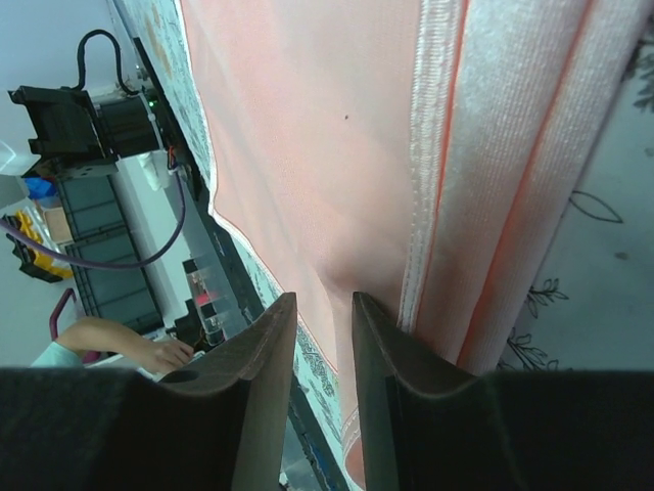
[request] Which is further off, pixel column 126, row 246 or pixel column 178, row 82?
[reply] Pixel column 126, row 246
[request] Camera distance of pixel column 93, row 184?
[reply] 243.5 cm
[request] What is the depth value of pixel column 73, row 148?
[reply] 38.5 cm
